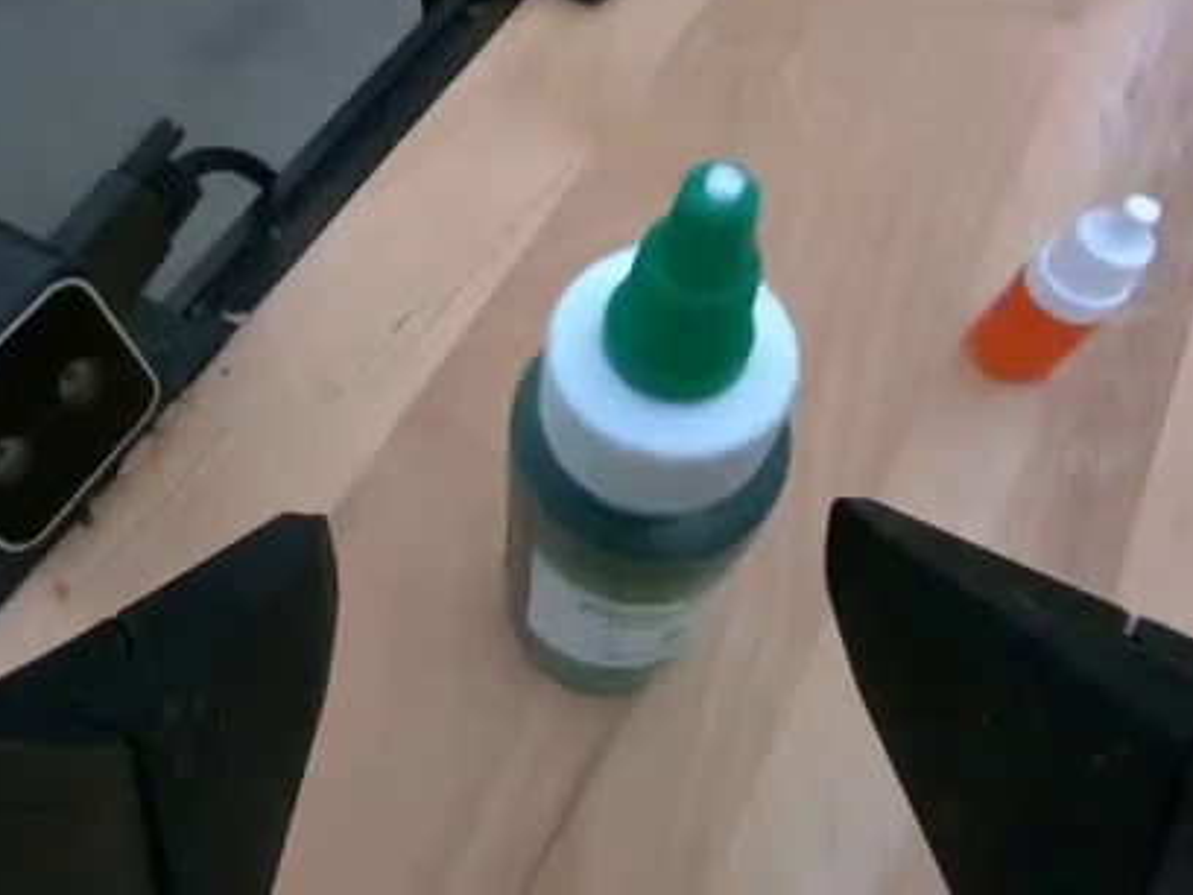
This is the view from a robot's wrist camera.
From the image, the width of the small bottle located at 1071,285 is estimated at 17 millimetres.
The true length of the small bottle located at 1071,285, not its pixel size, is 46 millimetres.
